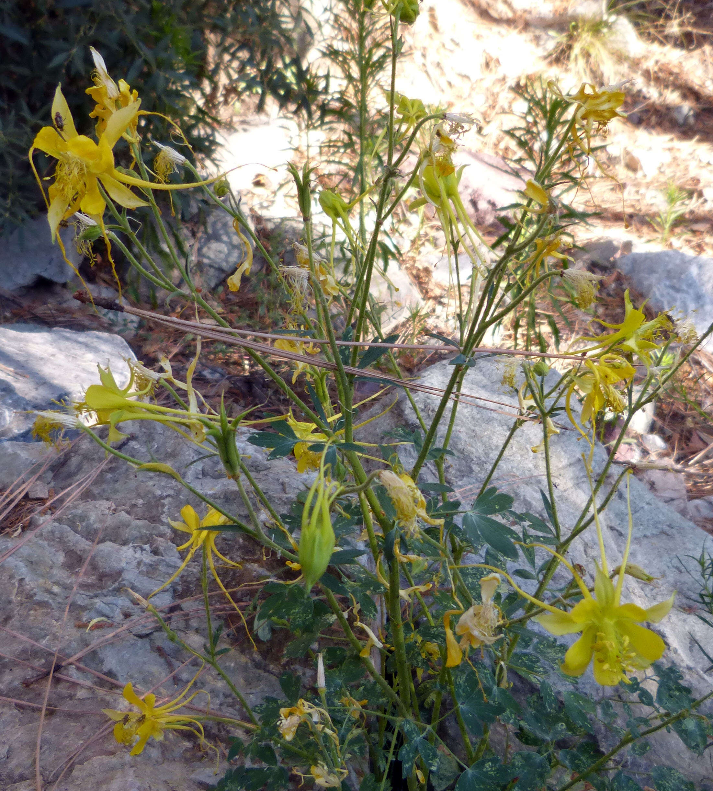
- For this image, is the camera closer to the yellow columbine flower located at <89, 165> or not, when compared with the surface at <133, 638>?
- yes
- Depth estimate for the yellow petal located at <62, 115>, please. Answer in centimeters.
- roughly 31.5 centimeters
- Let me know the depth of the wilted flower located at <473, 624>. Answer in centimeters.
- roughly 34.3 centimeters
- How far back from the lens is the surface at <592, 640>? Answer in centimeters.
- roughly 30.6 centimeters
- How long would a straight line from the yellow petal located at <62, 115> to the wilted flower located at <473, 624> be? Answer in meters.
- roughly 0.291 meters
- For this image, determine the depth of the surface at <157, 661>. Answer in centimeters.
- roughly 48.9 centimeters
